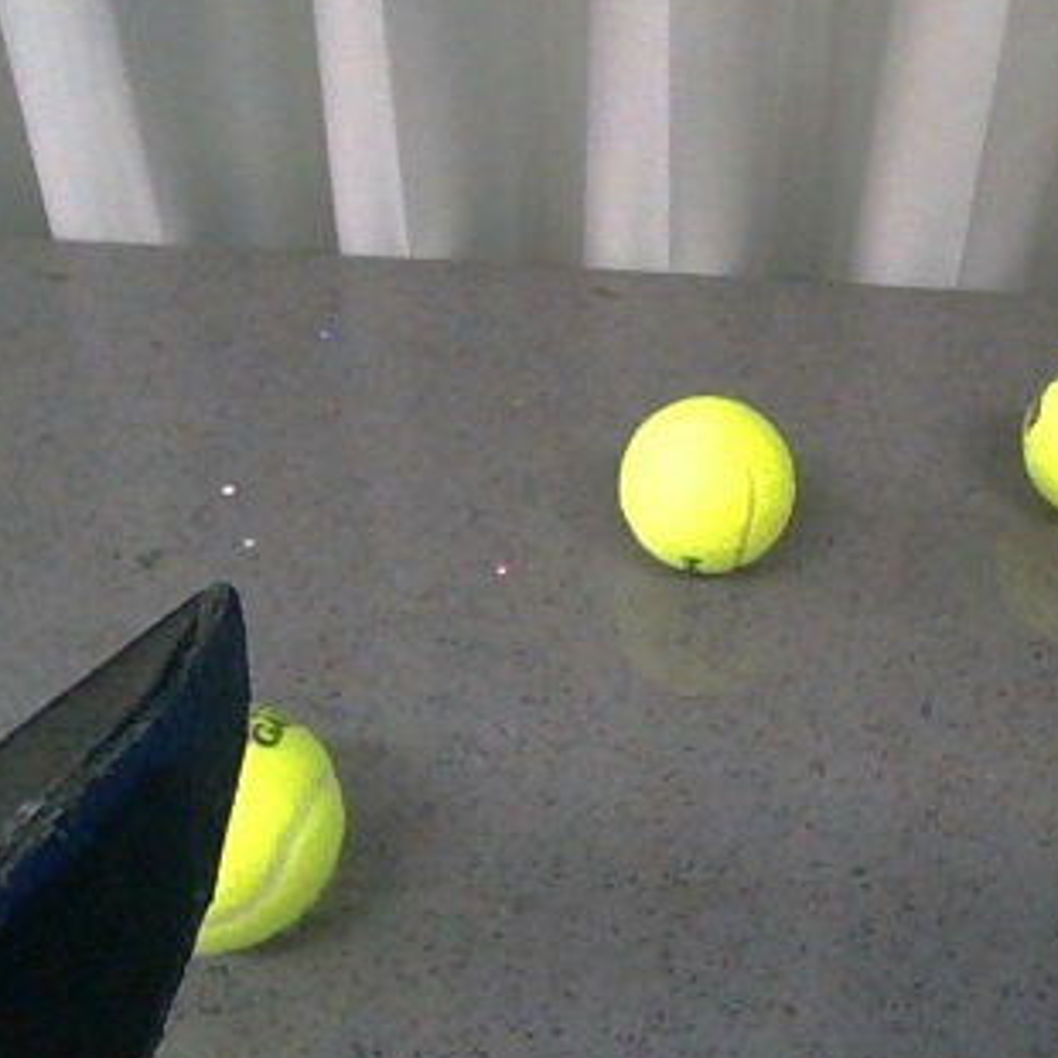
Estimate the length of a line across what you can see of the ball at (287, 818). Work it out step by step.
Physical size ≈ 5.7 cm
Opposite edges: (259, 942), (309, 729)
Apparent size = √((309 - 259)² + (942 - 729)²) = 219 px
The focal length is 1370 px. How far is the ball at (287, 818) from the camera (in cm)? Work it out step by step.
Depth = focal length × physical size / apparent size = 1370 × 5.7 / 219 = 35.7 cm
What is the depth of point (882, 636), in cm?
50.9
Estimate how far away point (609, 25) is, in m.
0.671
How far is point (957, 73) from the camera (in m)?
0.677
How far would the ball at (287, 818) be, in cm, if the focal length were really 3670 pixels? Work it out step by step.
Depth = focal length × physical size / apparent size = 3670 × 5.7 / 219 = 95.5 cm
